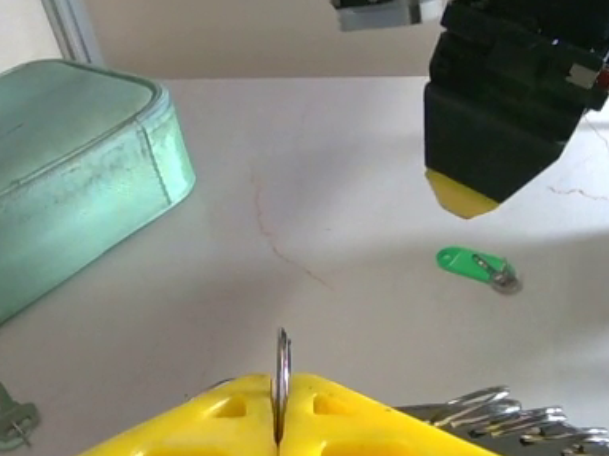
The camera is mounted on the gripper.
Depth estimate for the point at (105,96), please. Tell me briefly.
That's 50.5 centimetres.
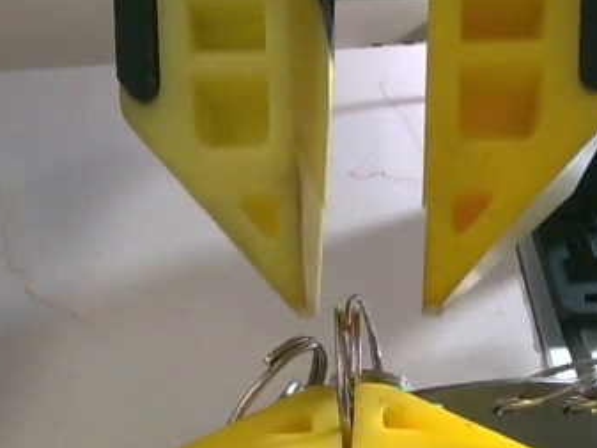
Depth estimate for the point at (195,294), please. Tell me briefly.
That's 37.8 centimetres.
